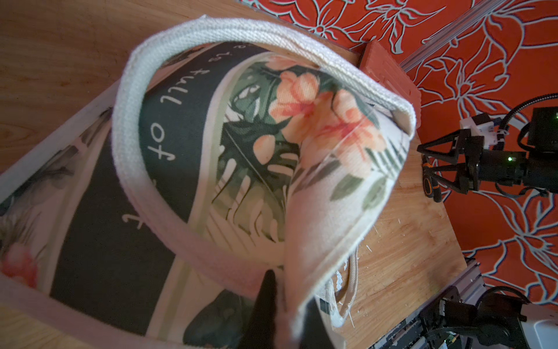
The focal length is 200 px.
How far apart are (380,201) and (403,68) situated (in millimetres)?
973

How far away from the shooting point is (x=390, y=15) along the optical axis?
1.979 feet

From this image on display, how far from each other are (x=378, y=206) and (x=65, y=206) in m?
0.186

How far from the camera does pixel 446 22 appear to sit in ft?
2.207

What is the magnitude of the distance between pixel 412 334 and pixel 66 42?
0.767m

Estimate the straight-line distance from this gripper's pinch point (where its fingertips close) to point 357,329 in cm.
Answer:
36.3

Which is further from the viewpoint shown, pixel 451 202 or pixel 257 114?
pixel 451 202

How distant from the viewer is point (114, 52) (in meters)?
0.288

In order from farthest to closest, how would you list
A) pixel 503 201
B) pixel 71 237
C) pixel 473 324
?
pixel 503 201 > pixel 473 324 > pixel 71 237

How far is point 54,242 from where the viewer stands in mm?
120

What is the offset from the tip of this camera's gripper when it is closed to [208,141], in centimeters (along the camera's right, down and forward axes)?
(-4.9, -6.7, 3.4)

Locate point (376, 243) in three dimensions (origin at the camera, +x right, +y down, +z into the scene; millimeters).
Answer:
(214, 158, 443)

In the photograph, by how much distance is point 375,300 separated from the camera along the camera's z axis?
1.290 feet

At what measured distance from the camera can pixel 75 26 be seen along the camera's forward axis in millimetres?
273

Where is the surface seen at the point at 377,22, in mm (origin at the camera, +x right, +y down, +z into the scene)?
(300, -433, 617)

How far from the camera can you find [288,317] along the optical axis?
0.224ft

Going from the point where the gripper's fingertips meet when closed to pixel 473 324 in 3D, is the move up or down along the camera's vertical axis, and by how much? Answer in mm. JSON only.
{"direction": "down", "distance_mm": 268}

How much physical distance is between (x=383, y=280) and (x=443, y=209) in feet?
1.341

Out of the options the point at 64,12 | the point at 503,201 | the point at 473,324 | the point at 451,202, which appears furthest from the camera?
the point at 451,202

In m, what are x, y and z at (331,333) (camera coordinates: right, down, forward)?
(0.081, 0.256, 0.325)

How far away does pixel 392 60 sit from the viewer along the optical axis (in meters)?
0.669

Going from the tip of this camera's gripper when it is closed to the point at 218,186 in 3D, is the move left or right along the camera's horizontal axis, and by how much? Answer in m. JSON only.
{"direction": "left", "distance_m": 0.042}

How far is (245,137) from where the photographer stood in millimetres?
133

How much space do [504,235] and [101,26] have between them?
108.6 cm

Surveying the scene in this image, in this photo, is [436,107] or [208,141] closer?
[208,141]

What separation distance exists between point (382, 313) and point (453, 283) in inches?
12.72

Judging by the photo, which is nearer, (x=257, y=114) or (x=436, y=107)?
(x=257, y=114)
